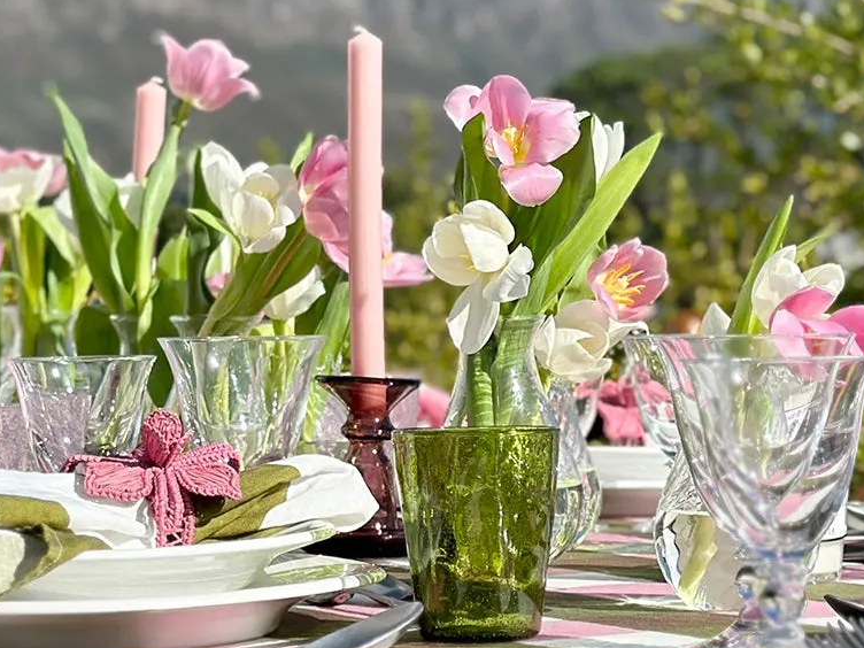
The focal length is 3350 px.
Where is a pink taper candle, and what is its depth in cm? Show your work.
Position in the image: (365, 202)
Opposite edges: (361, 29), (370, 372)
Span in pixels = √((370 - 361)² + (372 - 29)²) = 343 px
Physical span ≈ 20.2 cm
Depth = focal length · physical span / span in pixels = 3350 · 20.2 / 343 = 197.3 cm
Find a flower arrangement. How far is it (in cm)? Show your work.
Position in the image: (535, 246)
Opposite edges: (526, 419), (544, 101)
Span in pixels = √((544 - 526)² + (419 - 101)²) = 319 px
Physical span ≈ 17.1 cm
Depth = focal length · physical span / span in pixels = 3350 · 17.1 / 319 = 179.6 cm
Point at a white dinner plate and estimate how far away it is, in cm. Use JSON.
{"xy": [136, 618], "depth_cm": 154.8}
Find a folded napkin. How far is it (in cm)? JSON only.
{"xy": [14, 538], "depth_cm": 154.4}
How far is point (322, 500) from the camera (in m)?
1.73
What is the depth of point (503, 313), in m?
1.77
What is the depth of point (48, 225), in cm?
246.9
